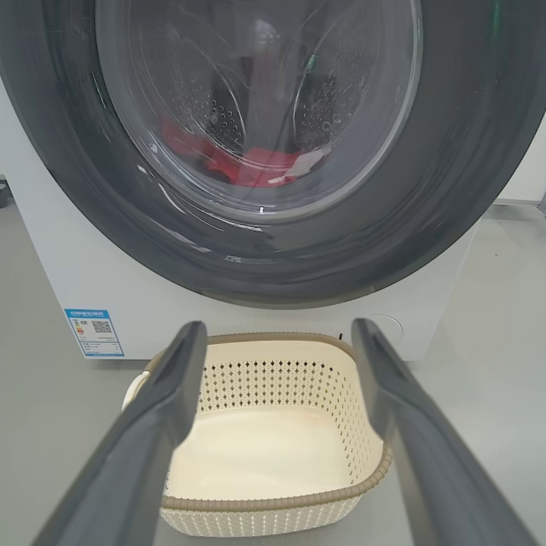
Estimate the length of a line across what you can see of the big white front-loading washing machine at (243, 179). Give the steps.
Real span ≈ 49.8 cm
Endpoints: (7, 179), (507, 179)
Span in pixels = 507 − 7 = 500 px
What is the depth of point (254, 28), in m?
0.358
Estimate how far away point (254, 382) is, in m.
0.523
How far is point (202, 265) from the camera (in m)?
0.411
